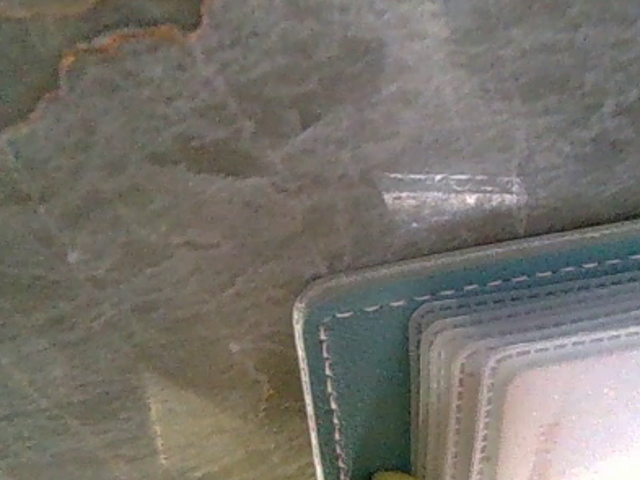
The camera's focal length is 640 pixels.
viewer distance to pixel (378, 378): 7.7 cm
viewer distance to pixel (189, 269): 6.8 cm
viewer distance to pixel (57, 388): 7.2 cm
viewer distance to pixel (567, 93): 6.6 cm
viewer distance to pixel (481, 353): 6.8 cm
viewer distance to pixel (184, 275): 6.8 cm
